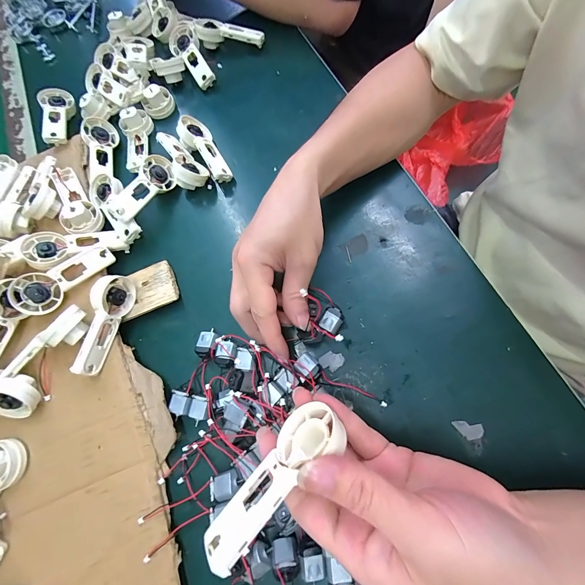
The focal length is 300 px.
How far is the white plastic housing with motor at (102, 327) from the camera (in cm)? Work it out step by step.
Opposite edges: (118, 275), (92, 376)
Actual size: about 9.8 cm
Size in pixels = sqrt((118 - 92)^2 + (376 - 275)^2) = 104 px
Depth = focal length * actual size / size in pixels = 300 * 9.8 / 104 = 28.3 cm
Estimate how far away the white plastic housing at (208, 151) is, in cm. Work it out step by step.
Opposite edges: (179, 118), (233, 179)
Actual size: about 9.5 cm
Size in pixels = sqrt((233 - 179)^2 + (179 - 118)^2) = 81 px
Depth = focal length * actual size / size in pixels = 300 * 9.5 / 81 = 35.2 cm
